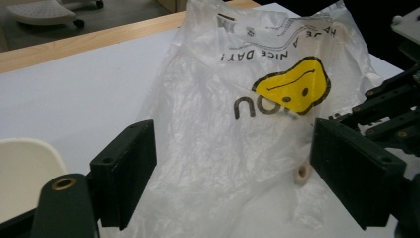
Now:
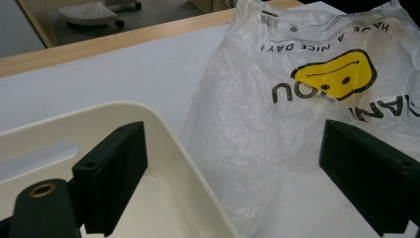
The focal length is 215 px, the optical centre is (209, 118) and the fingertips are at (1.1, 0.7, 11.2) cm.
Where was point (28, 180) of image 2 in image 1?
out of view
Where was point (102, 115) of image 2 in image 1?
out of view
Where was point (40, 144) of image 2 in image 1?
out of view
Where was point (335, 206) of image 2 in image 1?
[293, 231]
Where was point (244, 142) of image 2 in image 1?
[202, 166]
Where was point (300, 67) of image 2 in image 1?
[261, 79]
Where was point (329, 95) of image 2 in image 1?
[292, 112]
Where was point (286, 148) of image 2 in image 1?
[249, 170]
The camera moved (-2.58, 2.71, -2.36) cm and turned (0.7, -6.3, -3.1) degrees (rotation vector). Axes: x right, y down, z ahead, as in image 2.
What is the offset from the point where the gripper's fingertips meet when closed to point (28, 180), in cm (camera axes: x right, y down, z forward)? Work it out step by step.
In image 1: out of view, so can't triangulate
Depth ≈ 16.5 cm
Right of the camera = (x - centre x) × depth / focal length = (28 - 209) × 16.5 / 215 = -13.9 cm
Down from the camera = (y - centre y) × depth / focal length = (180 - 118) × 16.5 / 215 = 4.8 cm
From the fingertips = (right, down, depth) - fingertips = (-13.9, 4.8, 16.5) - (1.1, 0.7, 11.2) = (-15.0, 4.1, 5.3) cm
Between the fingers? no
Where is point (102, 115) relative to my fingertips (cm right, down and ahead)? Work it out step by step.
In image 1: out of view, so can't triangulate
Depth ≈ 16.2 cm
Right of the camera = (x - centre x) × depth / focal length = (102 - 209) × 16.2 / 215 = -8.1 cm
Down from the camera = (y - centre y) × depth / focal length = (115 - 118) × 16.2 / 215 = -0.2 cm
From the fingertips = (right, down, depth) - fingertips = (-8.1, -0.2, 16.2) - (1.1, 0.7, 11.2) = (-9.2, -0.9, 5.0) cm
Between the fingers? no
